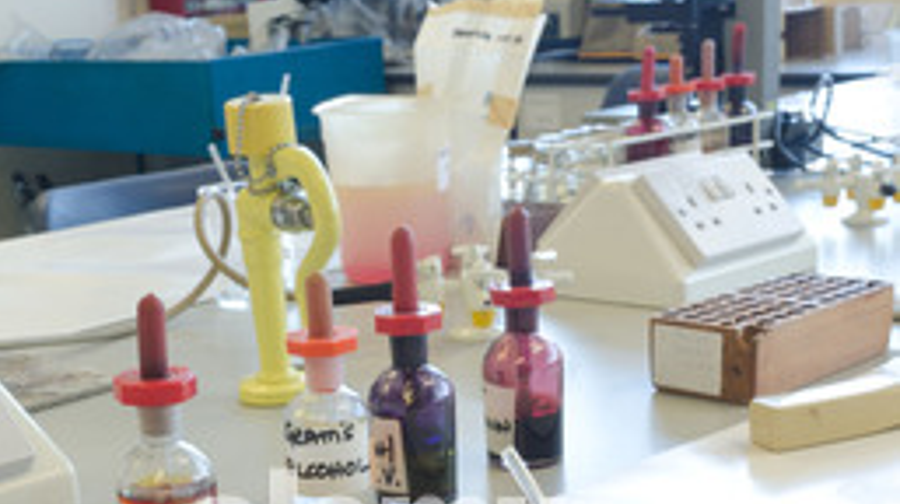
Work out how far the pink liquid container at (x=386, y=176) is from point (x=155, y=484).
2.0 ft
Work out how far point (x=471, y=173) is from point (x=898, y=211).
1.4 ft
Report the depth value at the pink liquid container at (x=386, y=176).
5.6 ft
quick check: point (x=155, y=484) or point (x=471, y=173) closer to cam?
Point (x=155, y=484)
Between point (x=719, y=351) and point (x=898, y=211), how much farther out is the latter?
1.8 ft
